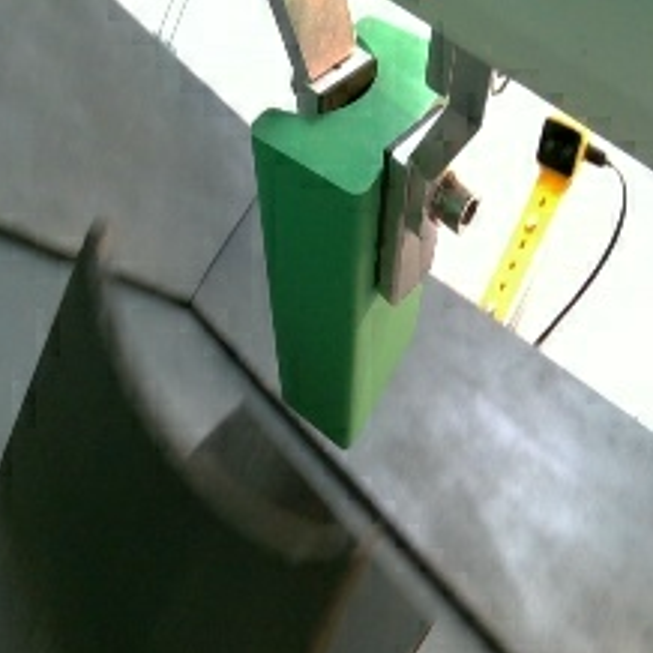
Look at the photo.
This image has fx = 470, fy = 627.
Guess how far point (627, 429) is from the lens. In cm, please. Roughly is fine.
36 cm from the camera.
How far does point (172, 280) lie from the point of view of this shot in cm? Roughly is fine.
Somewhere near 44 cm.
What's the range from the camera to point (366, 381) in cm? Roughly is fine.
The camera is 16 cm from point (366, 381).
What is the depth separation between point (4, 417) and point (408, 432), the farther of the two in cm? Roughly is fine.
17 cm farther.
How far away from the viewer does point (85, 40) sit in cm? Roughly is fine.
It's 40 cm away.
